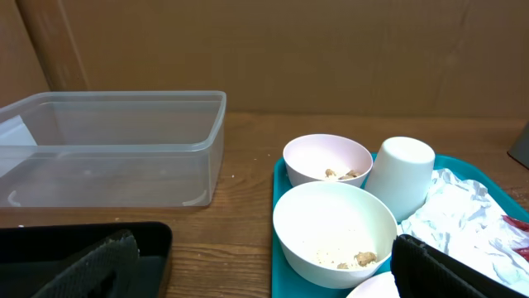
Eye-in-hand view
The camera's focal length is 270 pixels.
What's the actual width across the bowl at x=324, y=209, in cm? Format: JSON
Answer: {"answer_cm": 11.5}
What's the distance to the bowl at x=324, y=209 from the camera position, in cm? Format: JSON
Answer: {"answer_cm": 30.3}
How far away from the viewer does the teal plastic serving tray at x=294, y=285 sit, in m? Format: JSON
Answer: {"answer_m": 0.253}
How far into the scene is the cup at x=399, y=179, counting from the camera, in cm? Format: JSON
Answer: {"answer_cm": 30.2}
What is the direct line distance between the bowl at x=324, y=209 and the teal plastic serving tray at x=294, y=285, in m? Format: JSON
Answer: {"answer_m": 0.087}
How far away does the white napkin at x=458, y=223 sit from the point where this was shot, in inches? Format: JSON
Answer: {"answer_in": 10.9}
